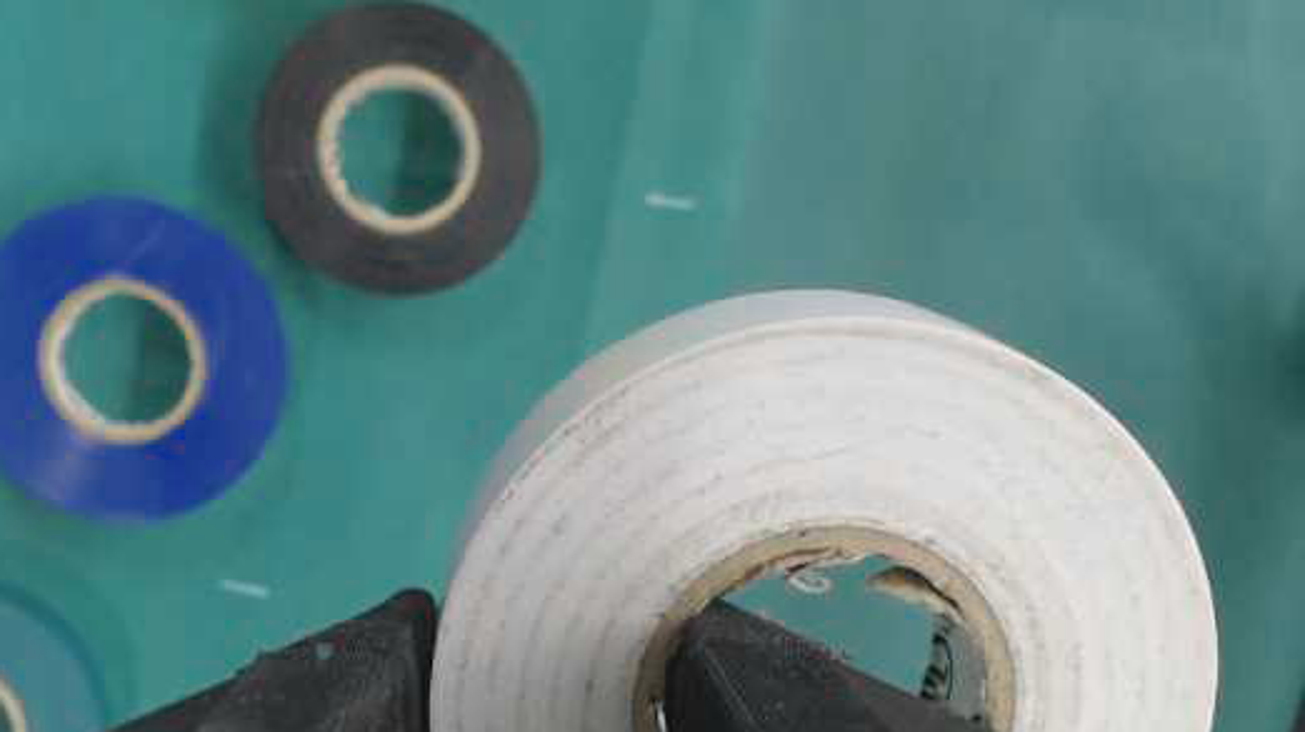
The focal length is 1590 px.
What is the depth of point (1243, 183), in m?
0.43
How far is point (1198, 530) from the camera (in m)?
0.45
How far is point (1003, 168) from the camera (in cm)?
42.4
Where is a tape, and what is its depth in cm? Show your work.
Pixel: (86, 253)
Opposite edges: (122, 198), (122, 515)
Size in the image = 515 - 198 = 317 px
True size ≈ 7.5 cm
Depth = focal length · true size / size in the image = 1590 · 7.5 / 317 = 37.6 cm
